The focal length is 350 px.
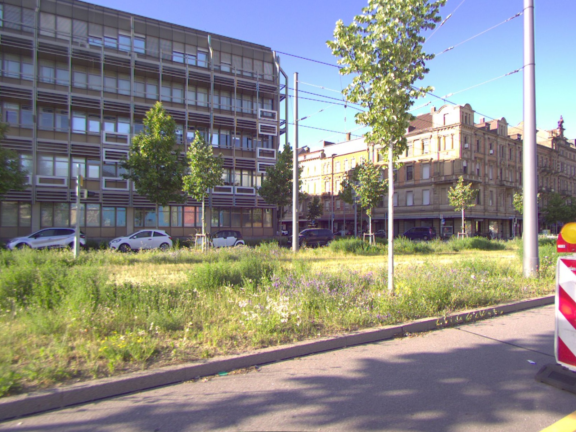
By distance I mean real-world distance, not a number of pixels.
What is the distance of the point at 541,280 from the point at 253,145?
39711 millimetres

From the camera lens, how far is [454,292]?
700 centimetres

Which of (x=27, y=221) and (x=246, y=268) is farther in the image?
(x=27, y=221)

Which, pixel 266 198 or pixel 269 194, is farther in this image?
pixel 266 198

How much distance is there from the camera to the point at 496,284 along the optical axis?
293 inches

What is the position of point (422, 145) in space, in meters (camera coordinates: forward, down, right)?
(58.86, -11.04, 22.04)

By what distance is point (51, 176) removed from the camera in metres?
30.5

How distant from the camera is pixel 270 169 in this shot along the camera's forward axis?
3120 centimetres

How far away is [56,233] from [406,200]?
50.8 meters

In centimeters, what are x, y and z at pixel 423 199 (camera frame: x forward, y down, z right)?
(5672, -254, 2139)

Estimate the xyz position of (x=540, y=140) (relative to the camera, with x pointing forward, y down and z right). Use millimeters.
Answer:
(76421, -15334, 53198)

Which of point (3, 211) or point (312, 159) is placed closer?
point (3, 211)

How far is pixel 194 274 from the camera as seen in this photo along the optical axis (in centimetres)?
741

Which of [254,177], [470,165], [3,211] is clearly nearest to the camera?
[3,211]

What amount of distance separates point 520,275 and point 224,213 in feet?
120

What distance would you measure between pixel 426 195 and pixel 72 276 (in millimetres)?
56683

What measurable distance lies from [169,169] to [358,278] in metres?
20.6

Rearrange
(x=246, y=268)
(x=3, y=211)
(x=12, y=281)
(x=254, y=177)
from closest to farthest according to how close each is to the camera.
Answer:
(x=12, y=281) < (x=246, y=268) < (x=3, y=211) < (x=254, y=177)

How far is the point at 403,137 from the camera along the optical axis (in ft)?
22.9

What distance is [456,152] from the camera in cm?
5247

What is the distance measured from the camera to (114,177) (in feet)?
108

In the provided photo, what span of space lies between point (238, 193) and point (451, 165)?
33753 millimetres

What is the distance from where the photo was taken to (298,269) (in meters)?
7.65
